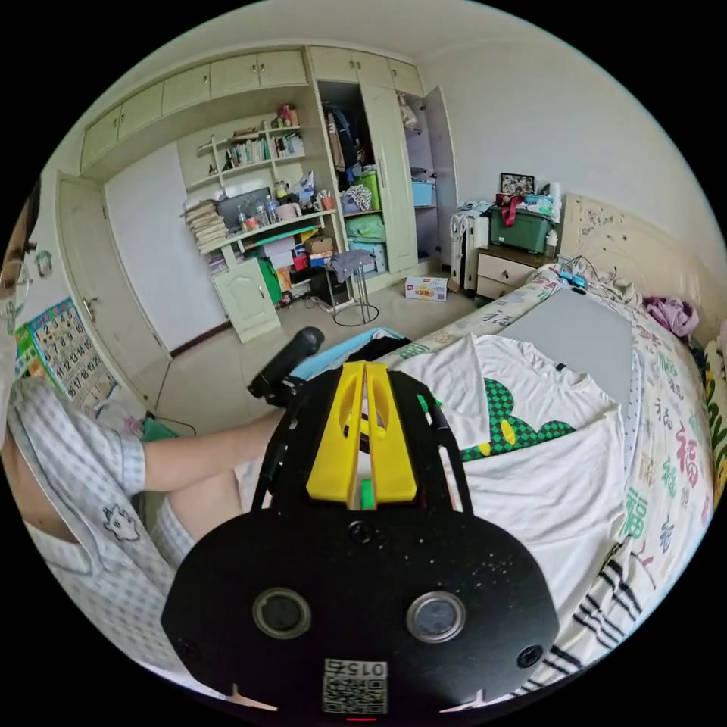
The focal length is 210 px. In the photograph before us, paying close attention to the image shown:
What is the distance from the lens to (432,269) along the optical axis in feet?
9.287

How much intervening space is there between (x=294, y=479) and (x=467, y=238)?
233.6cm

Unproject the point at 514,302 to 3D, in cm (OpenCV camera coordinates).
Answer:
(73.7, -31.4, 84.5)

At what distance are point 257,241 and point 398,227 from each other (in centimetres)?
161.4

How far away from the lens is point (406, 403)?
0.296ft

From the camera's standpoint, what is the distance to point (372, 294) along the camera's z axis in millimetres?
2519

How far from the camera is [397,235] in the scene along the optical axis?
89.84 inches

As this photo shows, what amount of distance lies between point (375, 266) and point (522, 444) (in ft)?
8.464

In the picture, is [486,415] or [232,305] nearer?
[486,415]

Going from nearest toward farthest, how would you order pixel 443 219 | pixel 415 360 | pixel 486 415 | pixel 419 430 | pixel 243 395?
pixel 419 430, pixel 486 415, pixel 415 360, pixel 243 395, pixel 443 219

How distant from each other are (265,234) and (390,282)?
1589 millimetres

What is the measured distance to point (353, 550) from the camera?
0.040 m

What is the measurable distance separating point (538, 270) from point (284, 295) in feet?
8.914

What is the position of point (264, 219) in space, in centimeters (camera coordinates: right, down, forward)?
(-93.7, -142.2, 164.1)

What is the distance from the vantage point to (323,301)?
240.1 centimetres

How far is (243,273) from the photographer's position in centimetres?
175.8

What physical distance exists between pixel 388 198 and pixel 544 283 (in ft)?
6.199

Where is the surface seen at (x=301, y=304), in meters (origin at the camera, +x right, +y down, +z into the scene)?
(-0.775, -0.802, 2.585)

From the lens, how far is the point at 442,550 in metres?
0.038

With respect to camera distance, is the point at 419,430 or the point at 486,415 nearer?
the point at 419,430

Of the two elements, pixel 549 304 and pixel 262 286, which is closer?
pixel 549 304

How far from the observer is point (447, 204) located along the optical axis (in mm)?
2166

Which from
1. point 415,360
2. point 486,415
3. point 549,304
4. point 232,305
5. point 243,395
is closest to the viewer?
point 486,415
